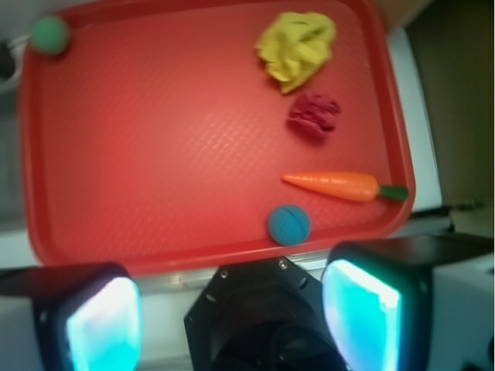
The width of the blue ball seen at (289,223) is 3.8 cm.
